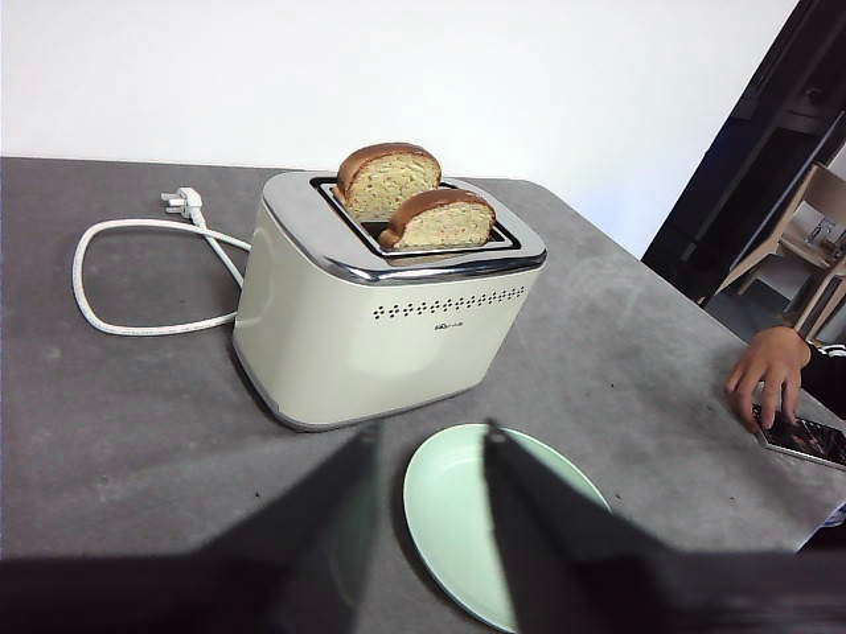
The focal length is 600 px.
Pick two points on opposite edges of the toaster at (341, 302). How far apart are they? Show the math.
Real size ~ 24.8 cm
Opposite edges: (241, 297), (519, 311)
Apparent size = sqrt((519 - 241)**2 + (311 - 297)**2) = 278 px
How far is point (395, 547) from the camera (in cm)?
46.0
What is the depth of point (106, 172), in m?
0.731
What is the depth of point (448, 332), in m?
0.511
